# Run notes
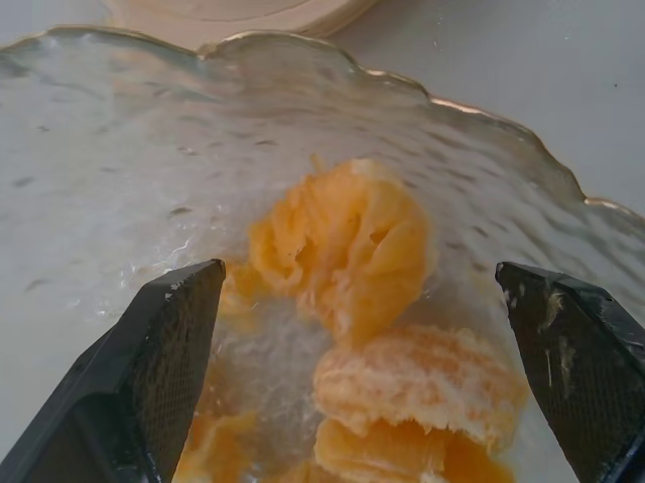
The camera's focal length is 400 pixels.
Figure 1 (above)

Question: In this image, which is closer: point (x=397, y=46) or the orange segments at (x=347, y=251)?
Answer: The orange segments at (x=347, y=251).

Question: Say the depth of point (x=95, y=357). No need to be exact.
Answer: Approximately 6 cm.

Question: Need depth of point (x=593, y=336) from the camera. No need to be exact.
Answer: Approximately 7 cm.

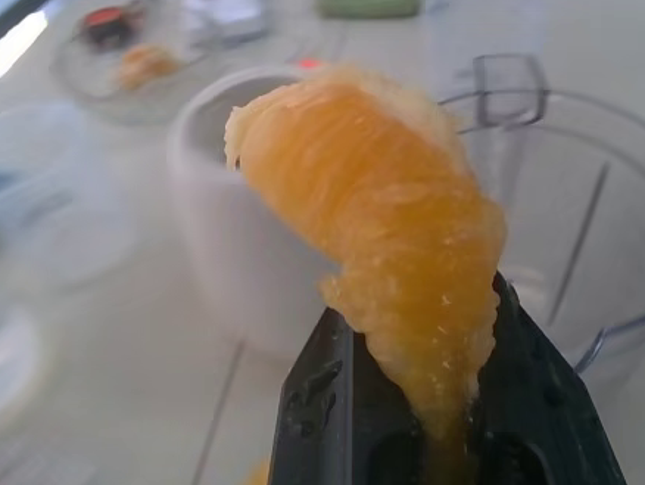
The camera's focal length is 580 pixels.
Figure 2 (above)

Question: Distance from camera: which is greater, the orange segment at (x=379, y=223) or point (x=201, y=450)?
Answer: Point (x=201, y=450).

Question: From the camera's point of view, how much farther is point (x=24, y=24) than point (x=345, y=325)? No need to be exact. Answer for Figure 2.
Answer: Approximately 77 cm.

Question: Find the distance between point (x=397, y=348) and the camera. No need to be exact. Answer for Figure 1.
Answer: Approximately 11 cm.

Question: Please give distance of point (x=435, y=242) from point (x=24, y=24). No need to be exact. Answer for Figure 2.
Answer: Approximately 95 cm.

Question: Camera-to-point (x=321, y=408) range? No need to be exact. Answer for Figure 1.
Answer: Approximately 11 cm.

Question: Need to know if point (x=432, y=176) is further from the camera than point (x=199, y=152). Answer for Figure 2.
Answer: No.

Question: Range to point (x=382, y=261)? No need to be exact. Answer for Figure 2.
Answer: Approximately 6 cm.

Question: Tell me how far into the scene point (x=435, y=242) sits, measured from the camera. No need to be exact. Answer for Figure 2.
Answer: Approximately 6 cm.

